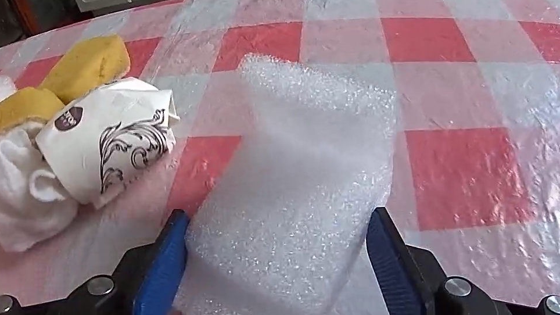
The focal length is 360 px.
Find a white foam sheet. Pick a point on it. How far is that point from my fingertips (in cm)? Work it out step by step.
Where the fingertips would meet: pixel (281, 227), depth ≈ 12.9 cm
White foam sheet: pixel (300, 186), depth ≈ 11.2 cm
Ahead = object depth - fingertip depth = 11.2 - 12.9 = -1.7 cm
Right of the fingertips ≈ 0.6 cm
Down from the fingertips ≈ -1.8 cm
Total distance = sqrt(ahead^2 + right^2 + down^2) = sqrt((-1.7)^2 + 0.6^2 + (-1.8)^2) = 2.5 cm
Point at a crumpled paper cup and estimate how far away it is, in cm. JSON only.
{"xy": [114, 146], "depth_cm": 14.0}
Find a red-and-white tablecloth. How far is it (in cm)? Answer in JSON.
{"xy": [538, 122], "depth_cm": 16.0}
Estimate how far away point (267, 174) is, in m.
0.12
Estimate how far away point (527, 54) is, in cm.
19.9
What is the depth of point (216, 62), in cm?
23.9
